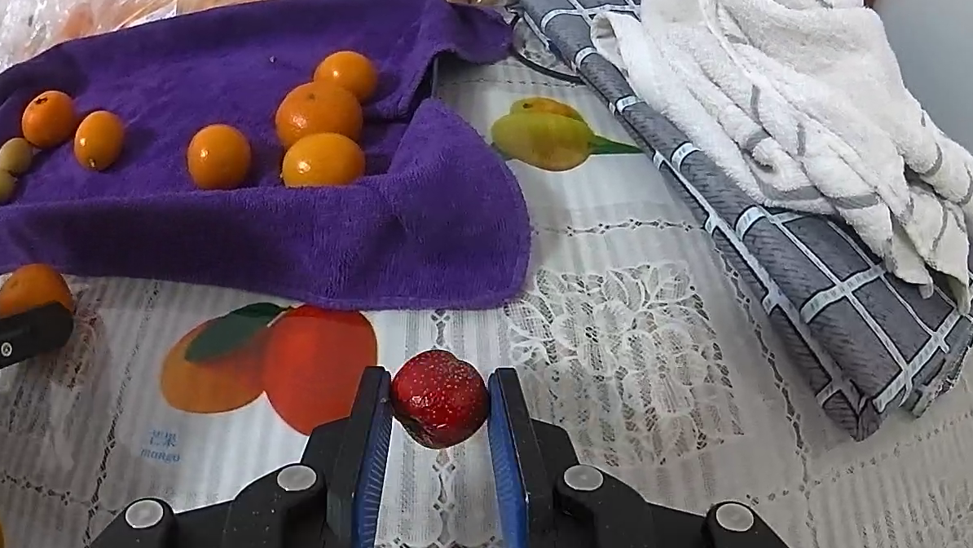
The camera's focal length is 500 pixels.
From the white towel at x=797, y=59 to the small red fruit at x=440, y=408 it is 202 mm.
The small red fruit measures 22 mm across.
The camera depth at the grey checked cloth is 147 mm.
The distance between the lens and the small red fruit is 111 mm.
